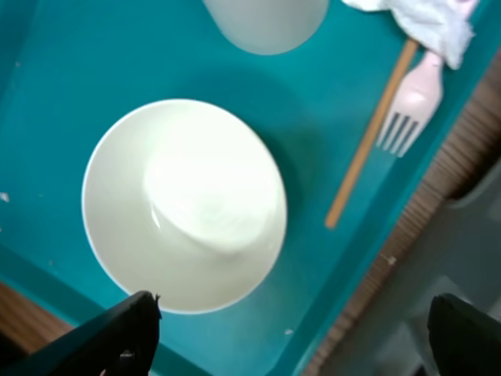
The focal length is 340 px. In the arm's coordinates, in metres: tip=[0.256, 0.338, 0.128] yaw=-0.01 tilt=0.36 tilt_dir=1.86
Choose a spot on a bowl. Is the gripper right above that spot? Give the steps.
Bowl: at (184, 200)
Where the gripper would land: (315, 222)
Gap right in the picture ~ -0.091 m
Gap up in the picture ~ 0.012 m
Picture right, in the arm's axes = (cos(yaw), sin(yaw)) = (cos(-0.01), sin(-0.01)) = (1.000, -0.010)
Picture up, in the arm's axes = (-sin(yaw), cos(yaw)) = (0.010, 1.000)
Move = gap right * picture right + gap up * picture up = -0.091 * (1.000, -0.010) + 0.012 * (0.010, 1.000) = (-0.091, 0.013) m
Target = tip + move = (0.256, 0.338) + (-0.091, 0.013) = (0.165, 0.351) m
Distance to move = sqrt((-0.091)**2 + 0.013**2) = 0.092 m
Lined up (within 0.02 m)? 0.092 >= 0.02, so no
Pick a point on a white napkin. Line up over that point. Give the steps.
White napkin: at (429, 20)
Where the gripper would land: (315, 222)
Gap right in the picture ~ 0.062 m
Gap up in the picture ~ 0.120 m
Picture right, in the arm's axes = (cos(yaw), sin(yaw)) = (cos(-0.01), sin(-0.01)) = (1.000, -0.010)
Picture up, in the arm's axes = (-sin(yaw), cos(yaw)) = (0.010, 1.000)
Move = gap right * picture right + gap up * picture up = 0.062 * (1.000, -0.010) + 0.120 * (0.010, 1.000) = (0.063, 0.119) m
Target = tip + move = (0.256, 0.338) + (0.063, 0.119) = (0.319, 0.457) m
Distance to move = sqrt(0.063**2 + 0.119**2) = 0.135 m
Already lined up (within 0.02 m)? 0.135 >= 0.02, so no
